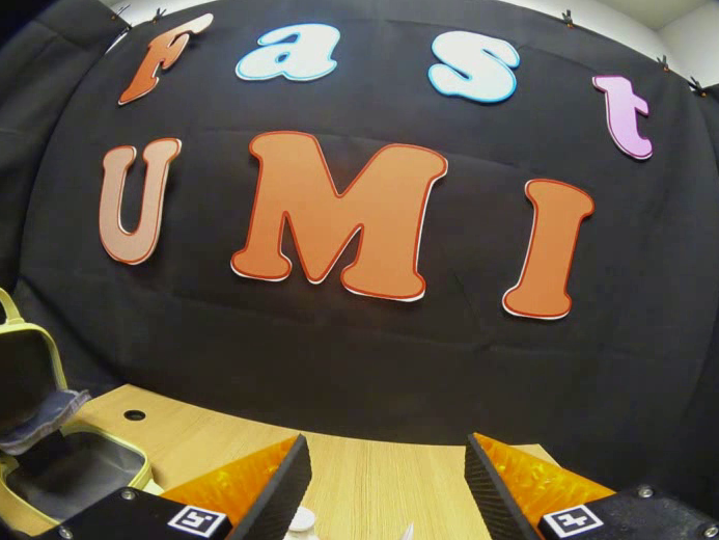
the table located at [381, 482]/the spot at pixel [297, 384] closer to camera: The table located at [381, 482]
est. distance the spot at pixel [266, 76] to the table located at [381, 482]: 0.95 metres
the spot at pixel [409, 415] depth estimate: 0.63 metres
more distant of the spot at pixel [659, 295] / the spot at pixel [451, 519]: The spot at pixel [659, 295]
